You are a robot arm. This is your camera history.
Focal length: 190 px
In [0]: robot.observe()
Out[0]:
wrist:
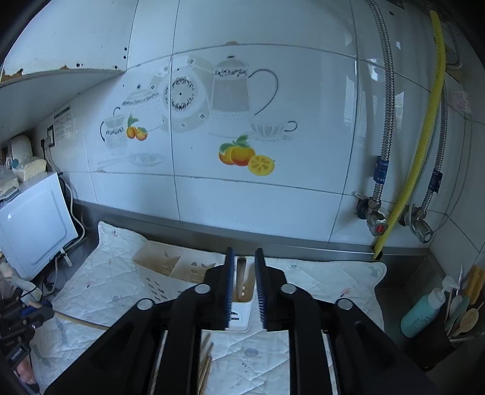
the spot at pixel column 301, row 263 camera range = 13.8 inches
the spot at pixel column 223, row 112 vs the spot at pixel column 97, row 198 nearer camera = The spot at pixel column 223, row 112
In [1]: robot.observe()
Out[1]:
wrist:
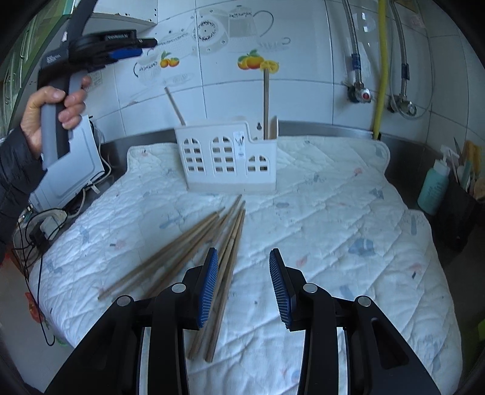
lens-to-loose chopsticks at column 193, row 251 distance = 9.8 inches
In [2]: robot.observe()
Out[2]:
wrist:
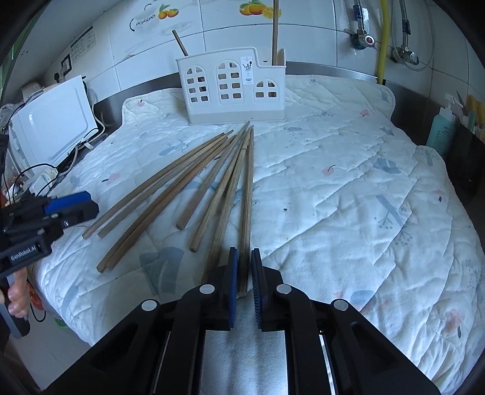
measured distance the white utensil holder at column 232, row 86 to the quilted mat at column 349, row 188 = 9.8 inches
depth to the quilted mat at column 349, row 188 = 6.6 inches
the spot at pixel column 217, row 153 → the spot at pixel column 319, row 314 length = 8.4 inches
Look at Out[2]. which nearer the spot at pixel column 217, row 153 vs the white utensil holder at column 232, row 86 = The spot at pixel column 217, row 153
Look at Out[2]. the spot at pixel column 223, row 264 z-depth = 5.0 inches
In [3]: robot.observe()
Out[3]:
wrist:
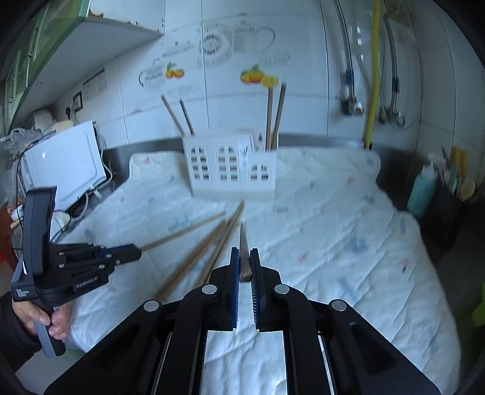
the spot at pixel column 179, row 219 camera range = 13.8 inches
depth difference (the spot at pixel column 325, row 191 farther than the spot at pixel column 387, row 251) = 7.3 inches
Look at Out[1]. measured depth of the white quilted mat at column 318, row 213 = 11.8 inches
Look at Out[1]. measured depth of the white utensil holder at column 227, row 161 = 13.1 inches
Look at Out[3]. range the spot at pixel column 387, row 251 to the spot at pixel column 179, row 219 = 15.0 inches
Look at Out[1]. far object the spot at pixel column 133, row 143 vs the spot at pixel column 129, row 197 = The spot at pixel column 133, row 143
